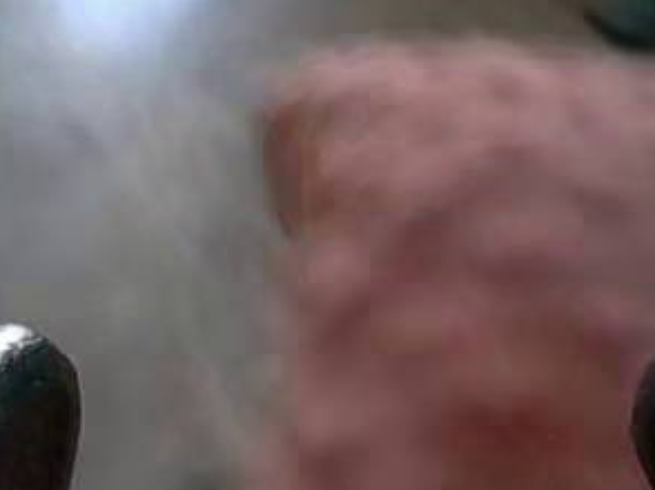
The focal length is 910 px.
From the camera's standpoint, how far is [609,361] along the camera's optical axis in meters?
0.12

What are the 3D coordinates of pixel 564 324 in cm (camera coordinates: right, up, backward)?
(3.2, -1.1, -12.2)

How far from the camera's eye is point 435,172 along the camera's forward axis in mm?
148

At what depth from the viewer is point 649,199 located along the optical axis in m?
0.14

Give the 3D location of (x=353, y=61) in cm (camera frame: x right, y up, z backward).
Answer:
(0.5, 3.7, -18.8)

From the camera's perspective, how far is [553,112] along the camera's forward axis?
0.527 feet

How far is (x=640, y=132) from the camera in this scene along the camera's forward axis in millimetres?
155

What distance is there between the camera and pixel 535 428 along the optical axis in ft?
0.37

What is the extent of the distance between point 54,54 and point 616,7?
0.58 metres

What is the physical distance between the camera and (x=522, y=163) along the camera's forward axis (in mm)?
146

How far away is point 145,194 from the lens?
0.62 meters

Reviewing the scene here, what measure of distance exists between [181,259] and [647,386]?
0.50 metres

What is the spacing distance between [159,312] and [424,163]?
1.387 ft

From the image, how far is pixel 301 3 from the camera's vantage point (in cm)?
85.4

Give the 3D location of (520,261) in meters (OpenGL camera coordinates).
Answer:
(0.028, -0.003, -0.131)
